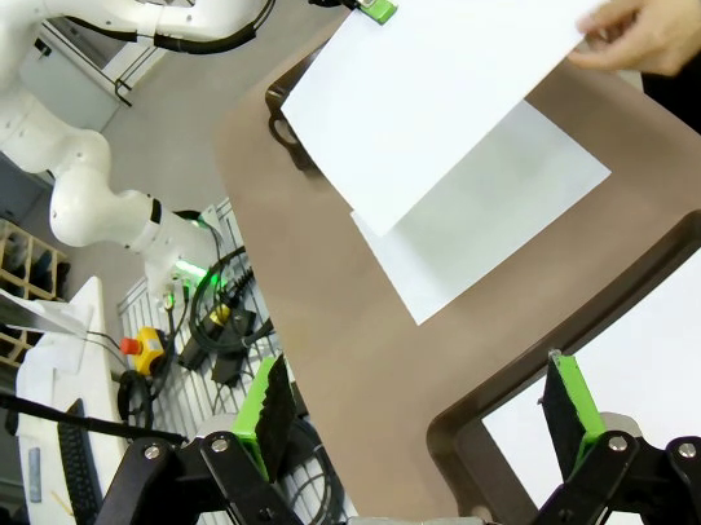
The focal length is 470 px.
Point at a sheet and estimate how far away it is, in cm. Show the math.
Position in the image: (527, 172)
Edge pixels: (384, 270), (569, 138)
Size in the image = √((569 - 384)² + (270 - 138)²) = 227 px
Physical size ≈ 29.4 cm
Depth = focal length · physical size / size in the image = 470 · 29.4 / 227 = 60.9 cm
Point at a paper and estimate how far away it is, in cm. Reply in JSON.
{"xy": [395, 101], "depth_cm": 42.6}
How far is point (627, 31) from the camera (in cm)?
35.2
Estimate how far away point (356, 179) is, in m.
0.442
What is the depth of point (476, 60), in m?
0.392
